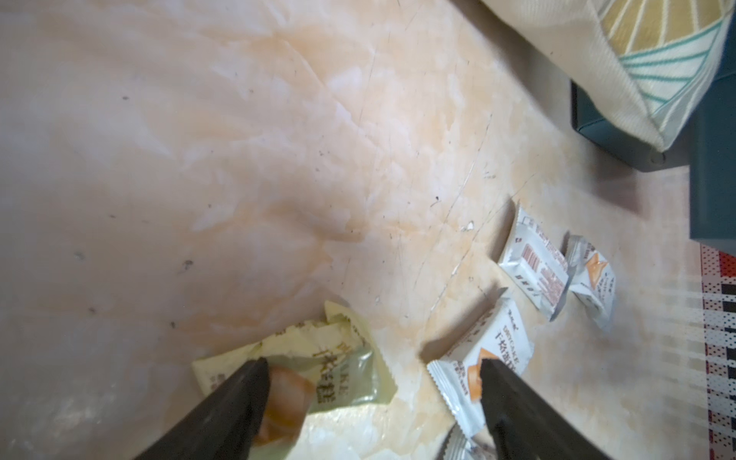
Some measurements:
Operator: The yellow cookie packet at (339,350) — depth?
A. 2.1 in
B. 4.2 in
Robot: B
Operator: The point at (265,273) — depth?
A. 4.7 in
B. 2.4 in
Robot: A
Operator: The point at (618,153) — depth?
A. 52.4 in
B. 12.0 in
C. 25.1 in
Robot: B
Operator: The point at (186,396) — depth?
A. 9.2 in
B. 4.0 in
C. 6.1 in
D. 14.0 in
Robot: B
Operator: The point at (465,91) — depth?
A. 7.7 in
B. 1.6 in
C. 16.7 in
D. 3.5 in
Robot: A
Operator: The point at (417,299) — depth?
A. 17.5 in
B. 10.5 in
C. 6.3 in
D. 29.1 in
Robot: C
